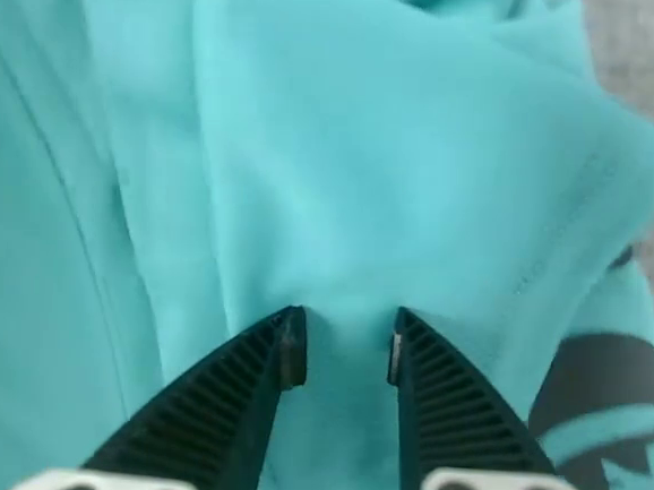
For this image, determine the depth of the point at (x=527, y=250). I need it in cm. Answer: 13.8 cm
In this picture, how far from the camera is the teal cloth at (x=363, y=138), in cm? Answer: 13.7 cm
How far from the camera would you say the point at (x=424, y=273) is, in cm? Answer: 13.8 cm
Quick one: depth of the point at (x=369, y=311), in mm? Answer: 139 mm
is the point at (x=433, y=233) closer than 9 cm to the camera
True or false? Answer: false
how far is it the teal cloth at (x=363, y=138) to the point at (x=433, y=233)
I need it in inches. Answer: 1.2 in
